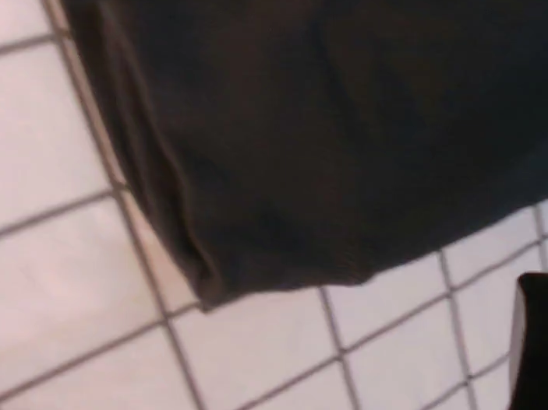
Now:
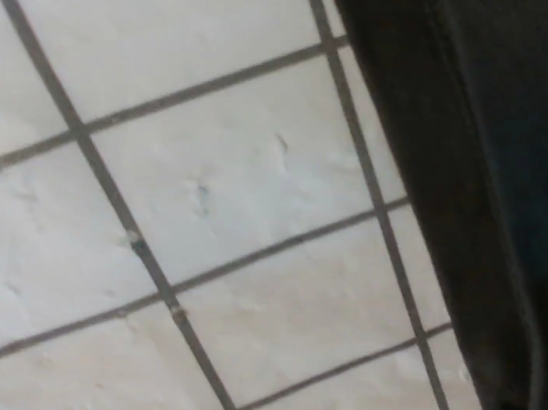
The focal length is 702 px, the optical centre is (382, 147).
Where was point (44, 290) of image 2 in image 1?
out of view
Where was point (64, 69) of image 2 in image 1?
out of view
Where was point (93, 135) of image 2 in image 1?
out of view
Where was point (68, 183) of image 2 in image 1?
out of view
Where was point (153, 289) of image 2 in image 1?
out of view
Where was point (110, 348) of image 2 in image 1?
out of view
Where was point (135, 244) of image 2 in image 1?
out of view
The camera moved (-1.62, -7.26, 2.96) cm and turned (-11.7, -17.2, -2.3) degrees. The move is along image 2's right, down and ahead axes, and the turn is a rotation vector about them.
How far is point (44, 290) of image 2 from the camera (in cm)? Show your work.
Match in image 1: out of view, so can't triangulate
Estimated depth: about 14.2 cm
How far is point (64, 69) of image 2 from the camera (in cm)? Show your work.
Match in image 1: out of view, so can't triangulate
Estimated depth: about 12.3 cm
